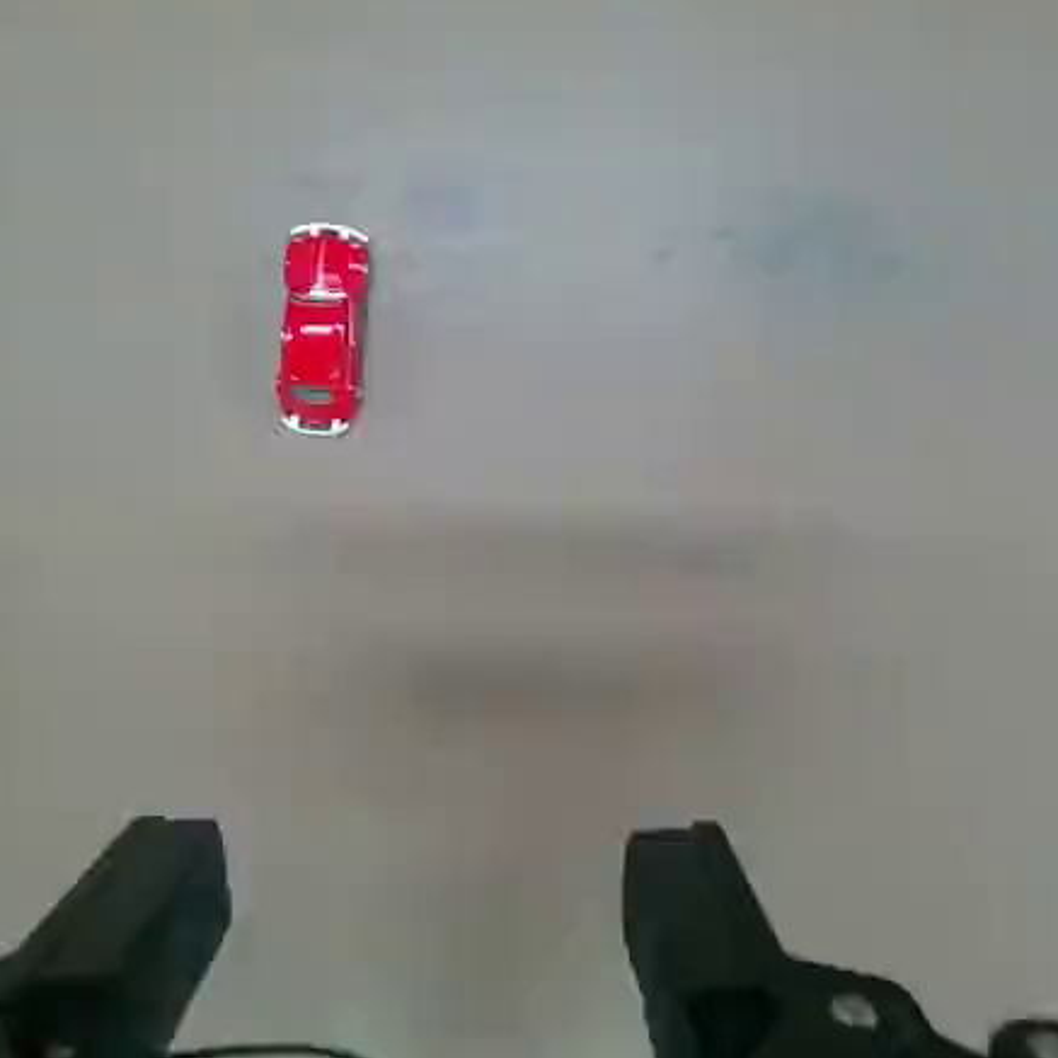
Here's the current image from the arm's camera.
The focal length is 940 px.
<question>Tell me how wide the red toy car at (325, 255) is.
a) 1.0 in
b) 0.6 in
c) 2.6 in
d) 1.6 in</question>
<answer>d</answer>
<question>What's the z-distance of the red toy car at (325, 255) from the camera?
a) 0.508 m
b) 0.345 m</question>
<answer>a</answer>
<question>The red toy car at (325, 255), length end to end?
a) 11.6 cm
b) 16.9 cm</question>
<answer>a</answer>
